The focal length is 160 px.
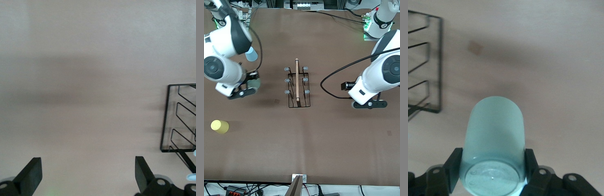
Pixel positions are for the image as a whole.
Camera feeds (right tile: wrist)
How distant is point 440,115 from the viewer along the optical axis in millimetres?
423

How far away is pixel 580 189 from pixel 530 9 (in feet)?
0.993

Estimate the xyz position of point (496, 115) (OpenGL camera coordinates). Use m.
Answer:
(-0.010, -0.018, -0.165)

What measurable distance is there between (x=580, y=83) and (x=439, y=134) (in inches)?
15.56

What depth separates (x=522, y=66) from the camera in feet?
1.135

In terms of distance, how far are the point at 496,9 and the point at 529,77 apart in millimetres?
153

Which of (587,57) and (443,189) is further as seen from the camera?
(587,57)

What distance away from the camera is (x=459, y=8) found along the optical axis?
0.308 meters

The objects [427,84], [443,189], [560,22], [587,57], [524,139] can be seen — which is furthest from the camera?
[427,84]

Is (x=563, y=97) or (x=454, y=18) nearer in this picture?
(x=454, y=18)

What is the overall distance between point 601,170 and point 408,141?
57.9 cm

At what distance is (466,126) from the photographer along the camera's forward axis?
430mm

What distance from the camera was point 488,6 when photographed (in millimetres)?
302

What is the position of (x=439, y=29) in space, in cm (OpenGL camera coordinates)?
(-13.9, 14.4, -32.8)

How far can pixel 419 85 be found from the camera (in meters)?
0.390

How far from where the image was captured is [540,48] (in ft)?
1.073

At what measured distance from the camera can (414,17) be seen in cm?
32.2
